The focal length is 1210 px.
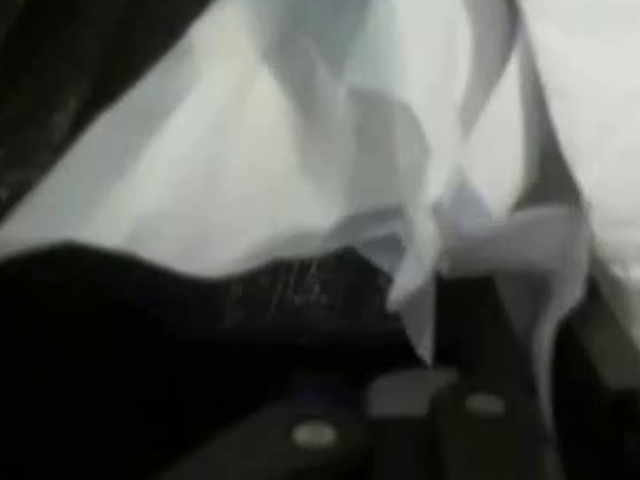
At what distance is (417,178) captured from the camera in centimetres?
14.2

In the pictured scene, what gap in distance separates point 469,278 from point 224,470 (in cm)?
5.7

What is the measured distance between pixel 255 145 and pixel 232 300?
0.367 meters

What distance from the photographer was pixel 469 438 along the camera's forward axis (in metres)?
0.122

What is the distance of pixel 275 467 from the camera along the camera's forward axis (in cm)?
11.5

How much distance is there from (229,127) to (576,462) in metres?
0.059

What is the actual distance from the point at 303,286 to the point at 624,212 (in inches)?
14.81

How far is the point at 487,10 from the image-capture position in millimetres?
137

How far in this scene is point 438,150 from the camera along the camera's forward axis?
0.454 feet

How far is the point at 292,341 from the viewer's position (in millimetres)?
519

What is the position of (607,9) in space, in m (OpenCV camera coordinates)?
(0.032, -0.026, 0.135)

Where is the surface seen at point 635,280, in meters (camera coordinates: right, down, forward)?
(0.039, 0.005, 0.149)

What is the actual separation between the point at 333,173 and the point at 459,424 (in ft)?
0.131

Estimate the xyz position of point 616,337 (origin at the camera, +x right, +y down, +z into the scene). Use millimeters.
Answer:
(36, 12, 147)

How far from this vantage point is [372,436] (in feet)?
0.416

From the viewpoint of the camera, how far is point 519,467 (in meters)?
0.115

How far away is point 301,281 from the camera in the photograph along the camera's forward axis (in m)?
0.517
